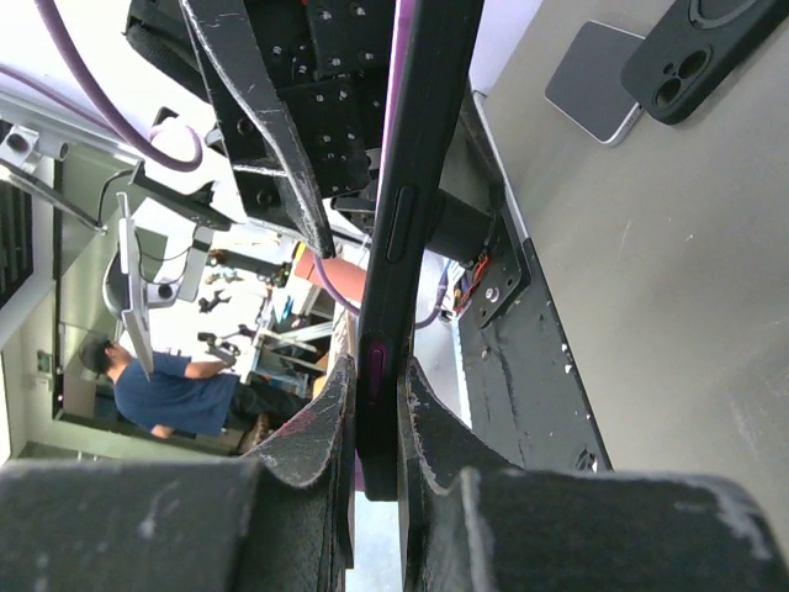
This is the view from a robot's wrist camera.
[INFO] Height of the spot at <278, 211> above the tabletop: 20.5 cm
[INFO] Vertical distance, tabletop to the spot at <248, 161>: 22.4 cm
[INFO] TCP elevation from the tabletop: 16.3 cm
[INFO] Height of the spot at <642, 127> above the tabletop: 0.0 cm
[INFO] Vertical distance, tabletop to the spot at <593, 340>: 0.0 cm
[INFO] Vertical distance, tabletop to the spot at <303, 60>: 21.7 cm
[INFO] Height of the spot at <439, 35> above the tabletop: 19.4 cm
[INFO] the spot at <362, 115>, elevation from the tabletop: 18.6 cm
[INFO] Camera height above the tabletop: 21.1 cm
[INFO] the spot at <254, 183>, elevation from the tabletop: 21.9 cm
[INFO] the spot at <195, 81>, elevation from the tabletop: 27.0 cm
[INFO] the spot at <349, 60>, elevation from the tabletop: 20.0 cm
